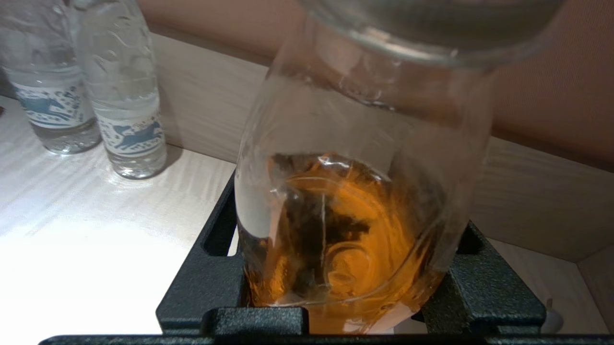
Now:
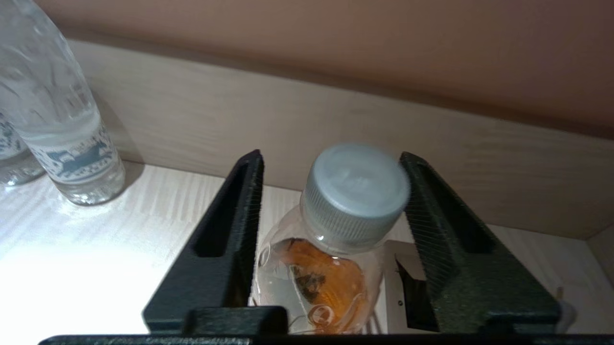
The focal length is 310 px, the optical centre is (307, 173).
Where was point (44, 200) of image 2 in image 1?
[94, 169]
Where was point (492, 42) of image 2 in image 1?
[510, 75]
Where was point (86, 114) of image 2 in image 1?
[151, 96]
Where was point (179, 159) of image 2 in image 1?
[216, 148]
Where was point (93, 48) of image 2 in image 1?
[165, 40]
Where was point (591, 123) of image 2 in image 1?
[588, 154]
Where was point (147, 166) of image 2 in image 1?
[185, 151]
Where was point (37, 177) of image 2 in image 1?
[88, 149]
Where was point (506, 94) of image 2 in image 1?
[517, 120]
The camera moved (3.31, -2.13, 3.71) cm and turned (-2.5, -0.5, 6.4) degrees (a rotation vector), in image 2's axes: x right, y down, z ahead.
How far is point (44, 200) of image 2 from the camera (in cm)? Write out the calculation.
In image 1: (94, 169)
Lens distortion: small
Corrected for the turn = (94, 169) rotated by (2.5, 0.5, -6.4) degrees = (98, 179)
Disparity in x = 98 - 44 = 54 px
Pixels from centre = 98 - 307 = -209 px
Depth = (focal length * move right - pixels from centre * move ahead) / disparity = (310 * 3.31 - (-209) * 3.71) / 54 = (1026.1 - (-775.39)) / 54 = 1801.49 / 54 = 33.4 cm
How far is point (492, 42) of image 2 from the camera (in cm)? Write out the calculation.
In image 1: (510, 75)
Lens distortion: small
Corrected for the turn = (510, 75) rotated by (2.5, 0.5, -6.4) degrees = (504, 36)
Disparity in x = 504 - 492 = 12 px
Pixels from centre = 504 - 307 = 197 px
Depth = (focal length * move right - pixels from centre * move ahead) / disparity = (310 * 3.31 - 197 * 3.71) / 12 = (1026.1 - 730.87) / 12 = 295.23 / 12 = 24.6 cm
